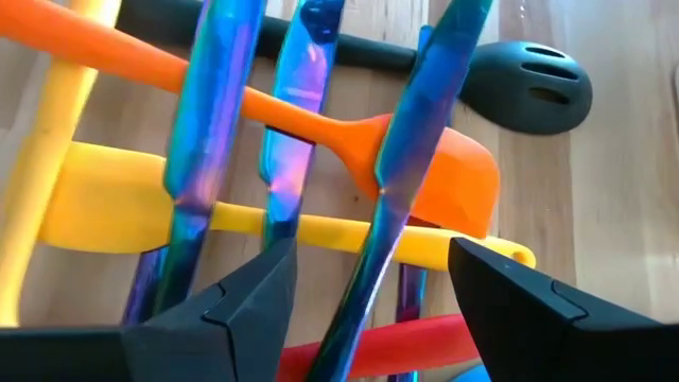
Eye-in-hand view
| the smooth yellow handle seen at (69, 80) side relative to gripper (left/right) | Left. |
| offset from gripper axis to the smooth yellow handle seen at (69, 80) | 4.2 inches to the left, then 2.0 inches up. |
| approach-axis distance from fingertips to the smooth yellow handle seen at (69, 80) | 1.1 inches. |
